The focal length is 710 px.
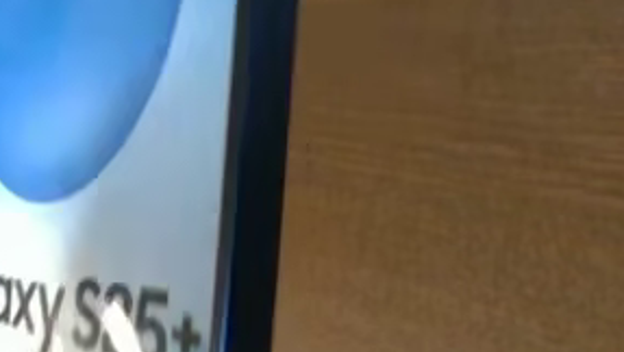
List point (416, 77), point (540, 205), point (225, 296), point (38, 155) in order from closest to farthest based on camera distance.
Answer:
point (225, 296)
point (38, 155)
point (540, 205)
point (416, 77)

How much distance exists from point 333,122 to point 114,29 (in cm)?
35.0

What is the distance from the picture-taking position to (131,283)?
0.08 metres

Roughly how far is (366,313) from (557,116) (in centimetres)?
12.9

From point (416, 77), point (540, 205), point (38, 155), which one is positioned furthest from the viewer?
point (416, 77)

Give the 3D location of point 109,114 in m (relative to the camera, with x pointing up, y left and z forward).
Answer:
(0.008, 0.025, 0.087)

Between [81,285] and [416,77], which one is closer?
[81,285]

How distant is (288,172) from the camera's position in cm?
44.7

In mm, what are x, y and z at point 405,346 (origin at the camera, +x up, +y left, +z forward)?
(-85, -45, 360)

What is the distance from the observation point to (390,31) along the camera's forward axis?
430 mm

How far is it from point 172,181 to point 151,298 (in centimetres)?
1.3

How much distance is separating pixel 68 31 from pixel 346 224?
31.8cm

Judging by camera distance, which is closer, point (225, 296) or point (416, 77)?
point (225, 296)

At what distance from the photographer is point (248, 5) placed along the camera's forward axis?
7.2 cm

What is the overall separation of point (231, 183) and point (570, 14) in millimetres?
328

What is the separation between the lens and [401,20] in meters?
0.43

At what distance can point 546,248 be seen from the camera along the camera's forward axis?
13.17 inches

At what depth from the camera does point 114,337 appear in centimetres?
7.9

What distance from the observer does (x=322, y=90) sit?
0.45 meters

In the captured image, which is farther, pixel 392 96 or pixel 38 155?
pixel 392 96

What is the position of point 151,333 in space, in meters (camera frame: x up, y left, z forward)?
(-0.017, 0.017, 0.074)

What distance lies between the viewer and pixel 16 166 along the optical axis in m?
0.10
